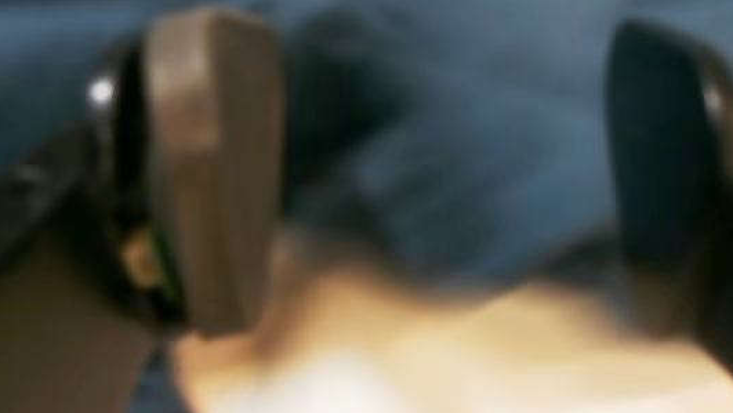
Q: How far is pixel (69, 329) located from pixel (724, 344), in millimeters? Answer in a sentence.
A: The actual distance between pixel (69, 329) and pixel (724, 344) is close to 73 millimeters.
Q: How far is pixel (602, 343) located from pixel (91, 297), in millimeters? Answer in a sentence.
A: The actual distance between pixel (602, 343) and pixel (91, 297) is close to 123 millimeters.
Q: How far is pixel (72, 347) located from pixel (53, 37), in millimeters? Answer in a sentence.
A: The actual distance between pixel (72, 347) and pixel (53, 37) is close to 93 millimeters.
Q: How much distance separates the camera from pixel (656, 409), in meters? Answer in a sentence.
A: The range from the camera to pixel (656, 409) is 0.174 meters.
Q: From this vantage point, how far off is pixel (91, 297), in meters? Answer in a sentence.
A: Seen from the camera, pixel (91, 297) lies at a depth of 0.087 meters.
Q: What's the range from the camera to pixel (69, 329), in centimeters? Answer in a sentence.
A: The camera sees pixel (69, 329) at a depth of 8.3 centimeters.
